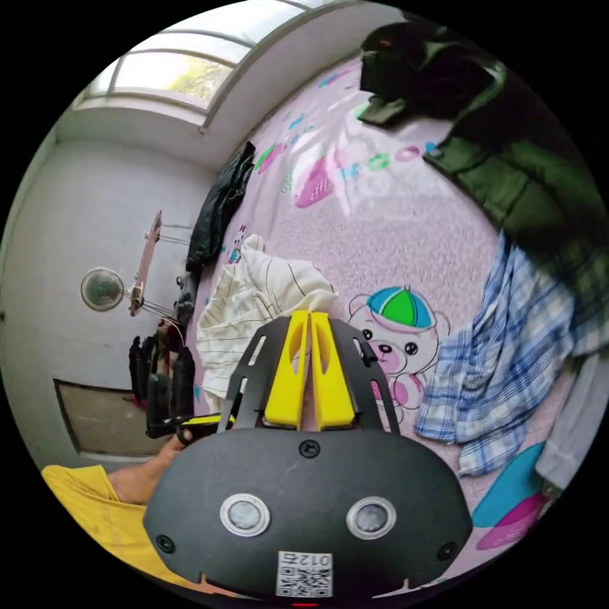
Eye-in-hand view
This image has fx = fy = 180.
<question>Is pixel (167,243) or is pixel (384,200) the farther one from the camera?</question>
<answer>Pixel (167,243).</answer>
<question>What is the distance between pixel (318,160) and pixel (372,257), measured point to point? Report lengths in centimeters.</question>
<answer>Around 25.5 cm.</answer>
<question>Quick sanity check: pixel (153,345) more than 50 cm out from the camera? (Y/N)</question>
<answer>Y.</answer>
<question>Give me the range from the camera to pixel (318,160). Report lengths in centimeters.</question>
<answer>Around 27.2 cm.</answer>
